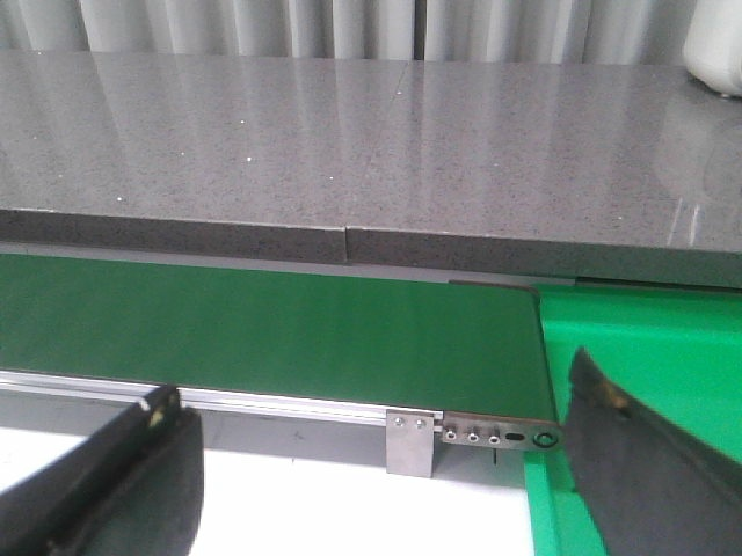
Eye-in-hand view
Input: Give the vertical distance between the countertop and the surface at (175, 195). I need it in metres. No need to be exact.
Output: 0.00 m
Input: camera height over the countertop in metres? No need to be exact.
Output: 0.28 m
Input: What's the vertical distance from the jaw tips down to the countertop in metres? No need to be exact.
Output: 0.18 m
